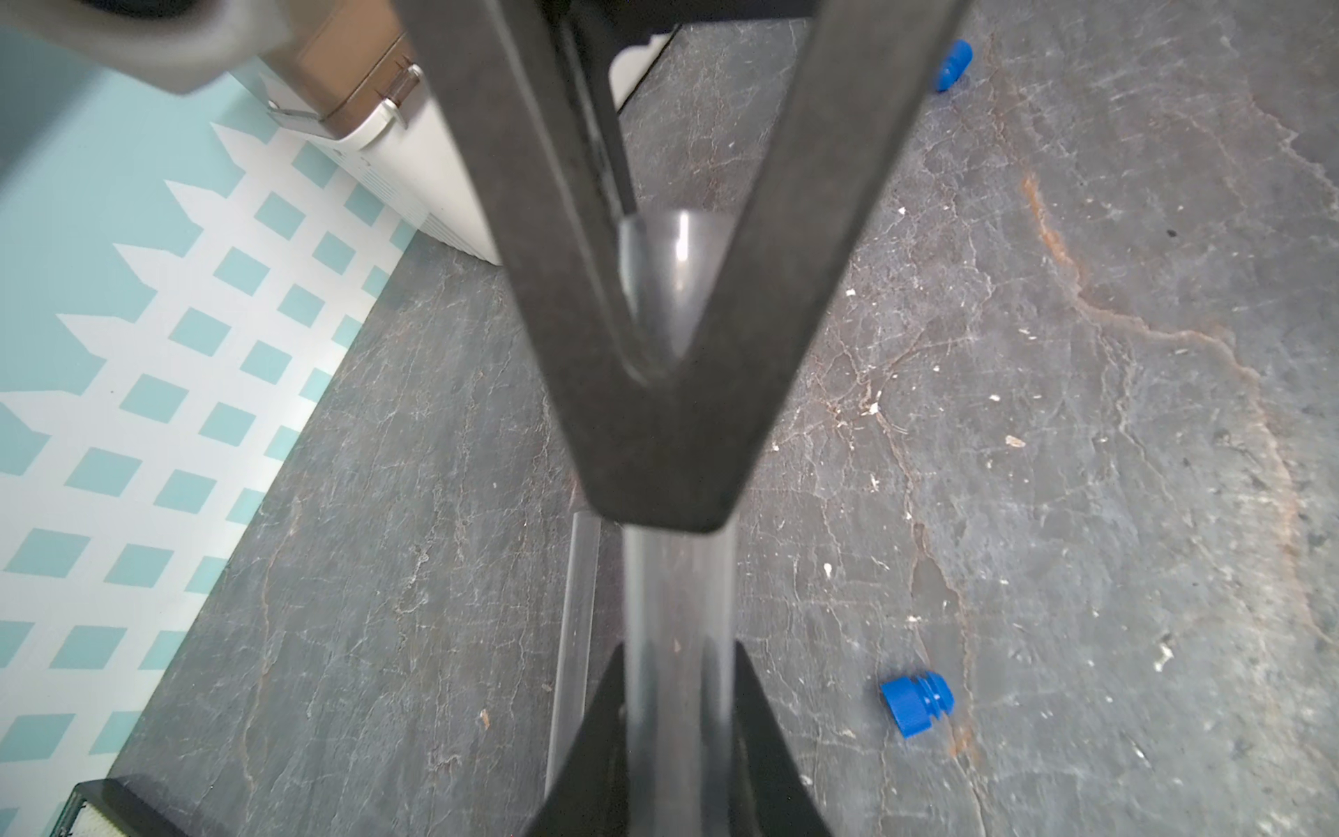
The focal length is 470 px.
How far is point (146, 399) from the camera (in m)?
0.383
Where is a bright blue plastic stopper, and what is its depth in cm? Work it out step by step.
Position in the image: (918, 699)
Edge pixels: (892, 713), (947, 687)
Span in the image = sqrt((947 - 892)^2 + (713 - 687)^2) = 61 px
True span: about 2.0 cm
Depth = focal length * true span / span in the image = 470 * 2.0 / 61 = 15.4 cm
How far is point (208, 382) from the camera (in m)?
0.413
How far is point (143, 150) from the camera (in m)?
0.370
